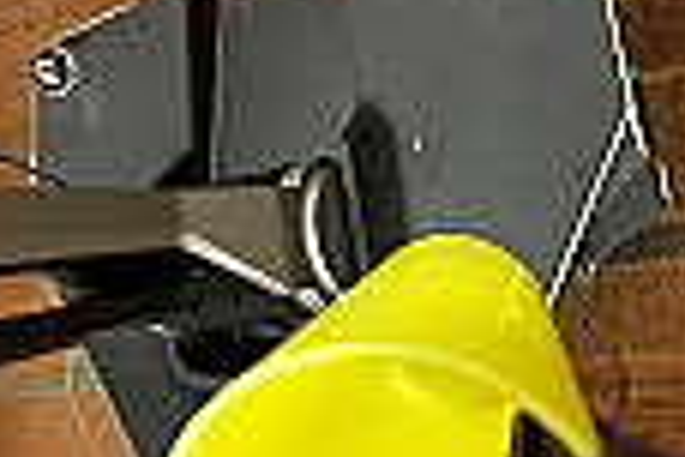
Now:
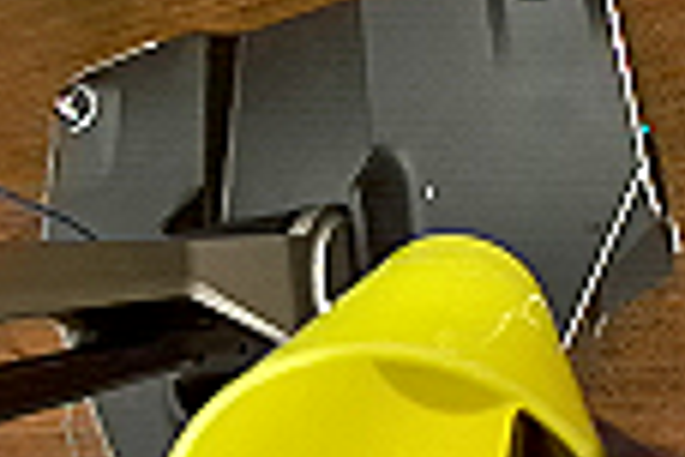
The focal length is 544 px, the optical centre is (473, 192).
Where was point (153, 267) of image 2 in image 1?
[145, 216]
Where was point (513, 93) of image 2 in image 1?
[499, 40]
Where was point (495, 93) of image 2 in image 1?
[481, 41]
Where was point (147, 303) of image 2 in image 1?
[141, 252]
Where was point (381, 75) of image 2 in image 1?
[365, 27]
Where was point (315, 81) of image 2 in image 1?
[299, 37]
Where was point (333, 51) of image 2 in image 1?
[316, 5]
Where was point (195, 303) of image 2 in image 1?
[189, 255]
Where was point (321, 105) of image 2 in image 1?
[306, 61]
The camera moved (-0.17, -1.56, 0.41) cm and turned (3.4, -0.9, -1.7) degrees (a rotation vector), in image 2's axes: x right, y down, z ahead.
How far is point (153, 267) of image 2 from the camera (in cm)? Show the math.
Same point in image 1: (145, 216)
Lens distortion: small
With the camera's turn undone = (145, 216) rotated by (-3.4, 0.9, 1.7) degrees = (154, 239)
Parallax in y = 239 - 267 = -28 px
Pixels from centre = 239 - 192 = 47 px
Depth = (focal length * move down - pixels from centre * move ahead) / parallax = (544 * (-1.56) - 47 * 0.41) / (-28) = (-848.64 - 19.27) / (-28) = -867.91 / (-28) = 31.0 cm
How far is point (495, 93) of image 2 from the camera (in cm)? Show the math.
Same point in image 1: (481, 41)
Lens distortion: small
With the camera's turn undone = (481, 41) rotated by (-3.4, 0.9, 1.7) degrees = (493, 76)
Parallax in y = 76 - 93 = -17 px
Pixels from centre = 76 - 192 = -116 px
Depth = (focal length * move down - pixels from centre * move ahead) / parallax = (544 * (-1.56) - (-116) * 0.41) / (-17) = (-848.64 - (-47.56)) / (-17) = -801.08 / (-17) = 47.1 cm
